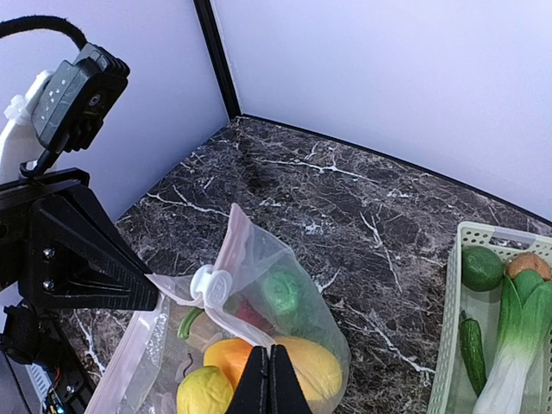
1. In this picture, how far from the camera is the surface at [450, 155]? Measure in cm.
52.4 cm.
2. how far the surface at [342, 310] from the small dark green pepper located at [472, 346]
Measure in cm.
20.1 cm.
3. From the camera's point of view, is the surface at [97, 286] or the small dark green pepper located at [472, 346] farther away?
The small dark green pepper located at [472, 346].
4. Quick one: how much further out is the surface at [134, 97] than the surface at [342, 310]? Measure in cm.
19.2 cm.
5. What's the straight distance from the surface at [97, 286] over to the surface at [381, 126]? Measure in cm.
60.9 cm.
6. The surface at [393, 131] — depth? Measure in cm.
58.2 cm.
